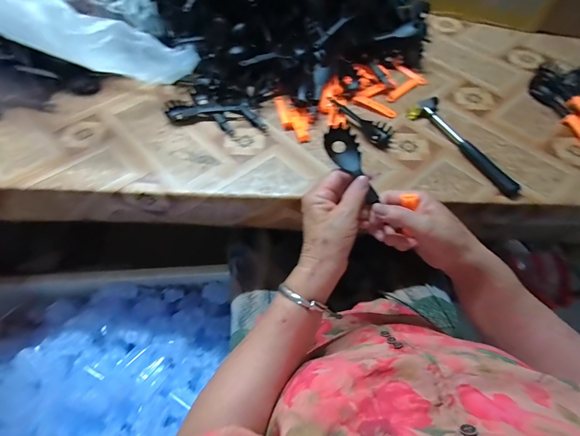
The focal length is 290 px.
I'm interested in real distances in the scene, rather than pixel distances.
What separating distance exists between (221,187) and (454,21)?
68.7cm

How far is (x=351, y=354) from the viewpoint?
0.301m

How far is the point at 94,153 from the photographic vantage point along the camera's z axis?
1.509 feet

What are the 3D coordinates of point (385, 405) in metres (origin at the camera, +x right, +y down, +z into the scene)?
(0.073, 0.144, 0.225)

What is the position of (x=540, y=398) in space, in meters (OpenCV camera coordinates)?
(0.199, 0.143, 0.232)

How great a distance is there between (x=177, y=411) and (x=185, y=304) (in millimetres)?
221

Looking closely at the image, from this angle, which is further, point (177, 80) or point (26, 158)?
point (177, 80)

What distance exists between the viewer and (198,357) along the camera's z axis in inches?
23.95

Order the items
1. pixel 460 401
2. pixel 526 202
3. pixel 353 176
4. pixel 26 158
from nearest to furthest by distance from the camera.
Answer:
1. pixel 460 401
2. pixel 353 176
3. pixel 526 202
4. pixel 26 158

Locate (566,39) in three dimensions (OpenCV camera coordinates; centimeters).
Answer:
(57.4, -36.9, 60.6)

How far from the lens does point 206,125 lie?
49.1 centimetres

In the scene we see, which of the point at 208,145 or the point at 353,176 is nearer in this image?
the point at 353,176

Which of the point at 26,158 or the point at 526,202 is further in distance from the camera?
the point at 26,158

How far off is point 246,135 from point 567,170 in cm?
49.3

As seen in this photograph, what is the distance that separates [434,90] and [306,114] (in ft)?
0.844

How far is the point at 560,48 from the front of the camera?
0.600 metres

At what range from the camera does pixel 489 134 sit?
0.484 m

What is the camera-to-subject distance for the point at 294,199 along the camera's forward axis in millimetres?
415

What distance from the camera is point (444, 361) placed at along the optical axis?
0.838 feet

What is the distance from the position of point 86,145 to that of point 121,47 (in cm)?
16.0

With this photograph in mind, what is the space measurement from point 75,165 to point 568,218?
29.83 inches

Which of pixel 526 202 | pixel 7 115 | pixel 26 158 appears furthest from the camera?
pixel 7 115

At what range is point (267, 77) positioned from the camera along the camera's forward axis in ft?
1.737
